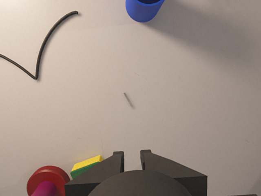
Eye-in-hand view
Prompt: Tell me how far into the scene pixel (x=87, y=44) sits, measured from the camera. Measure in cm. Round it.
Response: 37

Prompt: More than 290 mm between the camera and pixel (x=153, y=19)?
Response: yes

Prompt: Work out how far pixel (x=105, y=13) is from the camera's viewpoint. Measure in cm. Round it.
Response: 37

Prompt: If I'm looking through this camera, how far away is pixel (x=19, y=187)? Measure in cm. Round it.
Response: 42

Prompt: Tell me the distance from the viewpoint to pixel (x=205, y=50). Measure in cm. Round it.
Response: 39

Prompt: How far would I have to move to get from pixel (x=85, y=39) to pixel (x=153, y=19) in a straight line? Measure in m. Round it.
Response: 0.14

